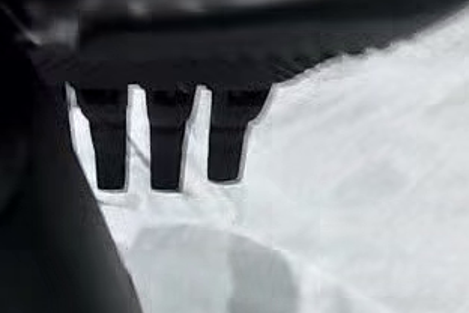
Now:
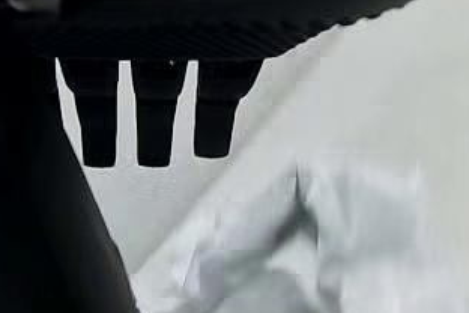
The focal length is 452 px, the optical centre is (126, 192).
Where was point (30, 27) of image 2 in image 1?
on the gripper
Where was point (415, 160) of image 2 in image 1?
hidden
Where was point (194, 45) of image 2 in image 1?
on the gripper
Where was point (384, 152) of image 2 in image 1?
hidden
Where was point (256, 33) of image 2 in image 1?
on the gripper
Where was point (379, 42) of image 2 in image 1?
out of view
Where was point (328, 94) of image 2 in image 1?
out of view
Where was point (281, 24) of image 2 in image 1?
on the gripper
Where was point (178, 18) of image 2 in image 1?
on the gripper
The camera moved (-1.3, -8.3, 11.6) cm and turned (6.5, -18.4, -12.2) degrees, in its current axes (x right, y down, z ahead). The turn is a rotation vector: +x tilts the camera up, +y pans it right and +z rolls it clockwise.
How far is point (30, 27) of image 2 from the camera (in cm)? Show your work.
Match in image 1: it moves with the camera, so can't triangulate
Depth ≈ 5.8 cm
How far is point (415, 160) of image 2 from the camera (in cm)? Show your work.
Match in image 1: hidden, so can't triangulate
Depth ≈ 32.5 cm
